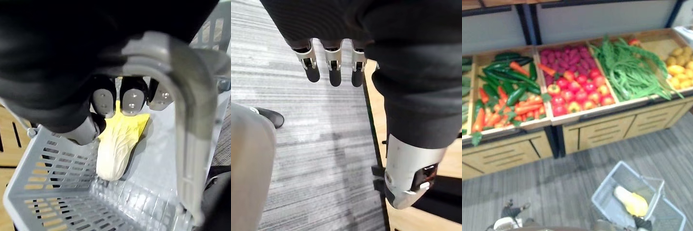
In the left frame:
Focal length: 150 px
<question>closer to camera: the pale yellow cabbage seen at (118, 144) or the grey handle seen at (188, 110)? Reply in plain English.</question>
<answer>The grey handle, it seems.</answer>
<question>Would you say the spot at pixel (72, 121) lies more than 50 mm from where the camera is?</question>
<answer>yes</answer>
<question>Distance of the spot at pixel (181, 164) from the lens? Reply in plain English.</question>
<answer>I'd estimate 86 mm.</answer>
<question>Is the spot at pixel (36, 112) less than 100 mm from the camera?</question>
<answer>yes</answer>
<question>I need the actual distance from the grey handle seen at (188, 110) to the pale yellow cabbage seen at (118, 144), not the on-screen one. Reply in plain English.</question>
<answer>About 252 mm apart.</answer>
